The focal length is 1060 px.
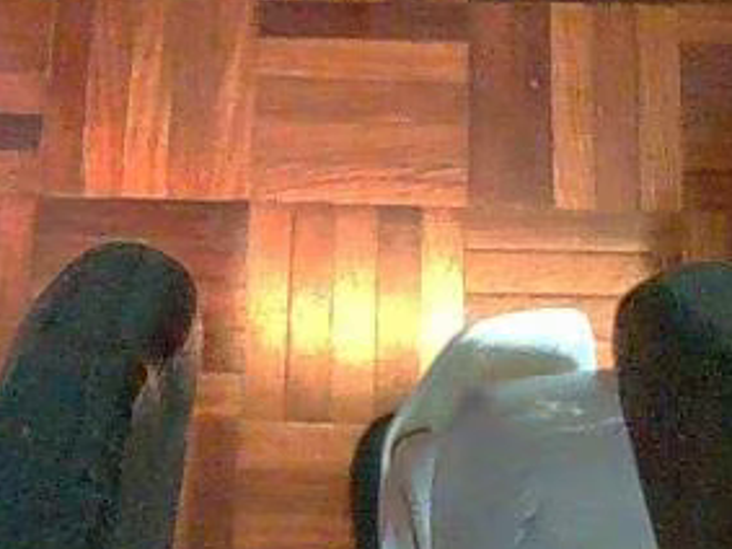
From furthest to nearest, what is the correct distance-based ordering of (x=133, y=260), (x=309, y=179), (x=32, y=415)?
(x=309, y=179), (x=133, y=260), (x=32, y=415)

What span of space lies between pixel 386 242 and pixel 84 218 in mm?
177

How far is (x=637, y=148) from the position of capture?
613 mm

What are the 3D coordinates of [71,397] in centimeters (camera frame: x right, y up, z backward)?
(-2.0, -0.9, -7.2)

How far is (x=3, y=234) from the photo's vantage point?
23.61 inches

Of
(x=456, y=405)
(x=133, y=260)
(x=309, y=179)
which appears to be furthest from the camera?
(x=309, y=179)

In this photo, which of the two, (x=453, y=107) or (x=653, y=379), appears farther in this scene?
(x=453, y=107)

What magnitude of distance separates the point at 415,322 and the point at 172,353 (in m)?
0.514

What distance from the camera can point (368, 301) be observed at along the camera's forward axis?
59.7 centimetres

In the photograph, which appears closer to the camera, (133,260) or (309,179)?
(133,260)

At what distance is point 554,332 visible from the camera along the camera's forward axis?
0.858 ft

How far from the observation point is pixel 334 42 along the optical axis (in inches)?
24.43

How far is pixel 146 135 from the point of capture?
2.001 feet

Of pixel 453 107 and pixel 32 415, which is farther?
pixel 453 107

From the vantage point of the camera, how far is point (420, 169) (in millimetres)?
611

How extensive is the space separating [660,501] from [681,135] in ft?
1.805

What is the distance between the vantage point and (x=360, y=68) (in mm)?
619

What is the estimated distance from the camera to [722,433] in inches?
3.16

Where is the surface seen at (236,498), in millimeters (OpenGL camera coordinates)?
(-72, -124, -577)

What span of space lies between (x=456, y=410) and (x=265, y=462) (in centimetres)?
35.0

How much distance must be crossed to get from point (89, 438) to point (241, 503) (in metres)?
0.524

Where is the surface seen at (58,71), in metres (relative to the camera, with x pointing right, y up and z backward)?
(-0.185, 0.122, -0.615)

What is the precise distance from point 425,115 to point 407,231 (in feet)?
0.233
